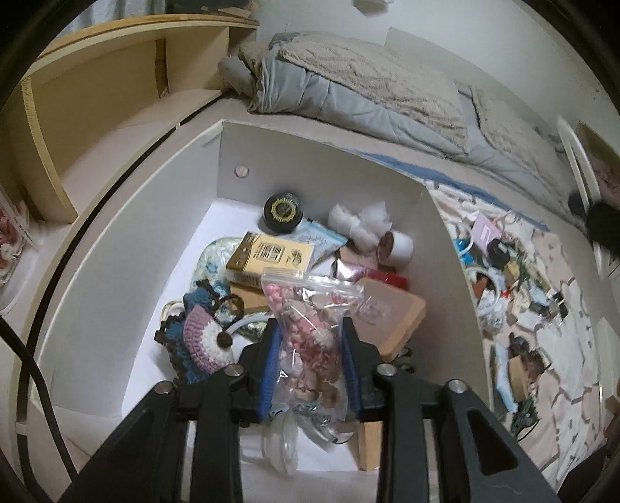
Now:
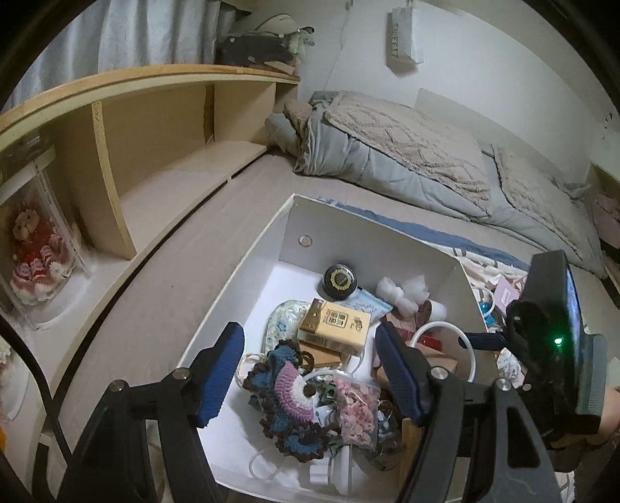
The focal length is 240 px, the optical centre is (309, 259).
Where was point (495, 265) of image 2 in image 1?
[473, 202]
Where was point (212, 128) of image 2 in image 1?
[166, 81]
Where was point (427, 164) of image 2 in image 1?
[396, 97]
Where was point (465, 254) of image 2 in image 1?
[438, 186]
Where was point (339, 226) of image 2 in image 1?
[276, 149]
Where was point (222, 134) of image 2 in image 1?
[176, 85]
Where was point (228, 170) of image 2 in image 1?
[176, 117]
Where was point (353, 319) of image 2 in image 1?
[291, 252]
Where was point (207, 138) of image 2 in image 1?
[161, 91]
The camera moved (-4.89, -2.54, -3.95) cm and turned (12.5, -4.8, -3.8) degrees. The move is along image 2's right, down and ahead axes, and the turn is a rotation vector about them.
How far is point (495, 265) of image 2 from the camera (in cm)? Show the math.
In image 1: (473, 202)
Lens distortion: too large to triangulate
Depth by eye: about 46.3 cm
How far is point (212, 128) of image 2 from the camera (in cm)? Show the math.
In image 1: (166, 81)
Lens distortion: too large to triangulate
Depth by eye: about 75.2 cm
